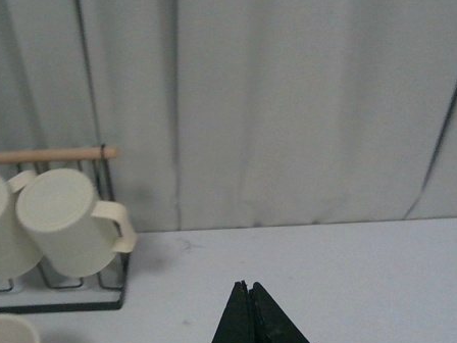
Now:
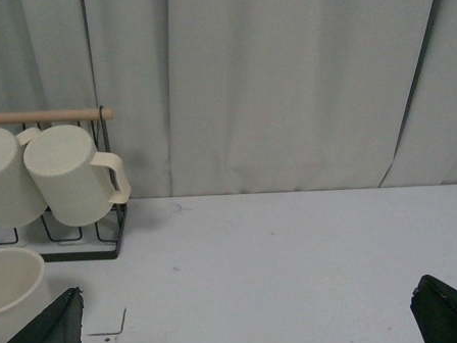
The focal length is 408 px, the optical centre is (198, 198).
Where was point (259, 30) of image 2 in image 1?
[279, 57]
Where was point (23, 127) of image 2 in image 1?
[18, 168]
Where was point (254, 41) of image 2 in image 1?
[273, 69]
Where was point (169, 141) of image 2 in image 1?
[178, 174]
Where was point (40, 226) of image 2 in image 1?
[36, 273]
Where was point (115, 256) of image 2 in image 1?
[119, 307]
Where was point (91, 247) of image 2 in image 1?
[93, 295]
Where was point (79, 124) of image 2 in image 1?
[79, 164]
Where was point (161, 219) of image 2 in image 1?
[169, 259]
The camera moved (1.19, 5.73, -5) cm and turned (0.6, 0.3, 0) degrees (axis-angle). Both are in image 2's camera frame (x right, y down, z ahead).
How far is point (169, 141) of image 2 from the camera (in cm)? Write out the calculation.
Match in image 1: (178, 174)
Lens distortion: small
With the camera's turn undone = (178, 174) rotated by (-0.6, -0.3, 0) degrees = (176, 178)
Disparity in y = 178 - 141 = 37 px
Pixels from centre = 178 - 198 = -20 px
Depth = (focal length × move down - pixels from centre × move ahead) / disparity = (408 × 5.73 - (-20) × (-5)) / 37 = (2337.84 - 100) / 37 = 2237.84 / 37 = 60.5 cm
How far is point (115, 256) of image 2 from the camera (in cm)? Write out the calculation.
Match in image 1: (119, 307)
Lens distortion: small
With the camera's turn undone = (119, 307) rotated by (-0.6, -0.3, 0) degrees = (117, 312)
Disparity in y = 312 - 256 = 56 px
Pixels from centre = 312 - 198 = 114 px
Depth = (focal length × move down - pixels from centre × move ahead) / disparity = (408 × 5.73 - 114 × (-5)) / 56 = (2337.84 - (-570)) / 56 = 2907.84 / 56 = 51.9 cm
